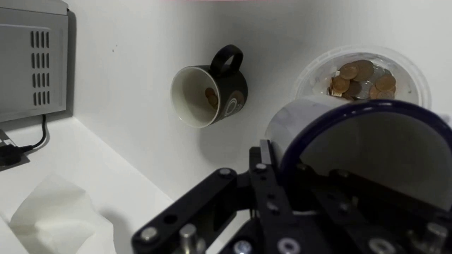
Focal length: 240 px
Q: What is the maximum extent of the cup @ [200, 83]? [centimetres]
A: Approx. 11.9 centimetres
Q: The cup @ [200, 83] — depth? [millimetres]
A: Approx. 414 millimetres
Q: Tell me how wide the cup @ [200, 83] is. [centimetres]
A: Approx. 8.4 centimetres
